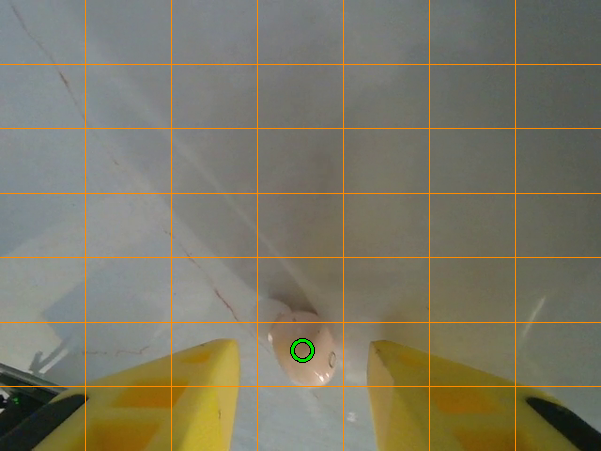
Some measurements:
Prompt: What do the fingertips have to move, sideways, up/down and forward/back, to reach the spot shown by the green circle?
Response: 0.0 cm left, then 0.5 cm up, then 0.3 cm back

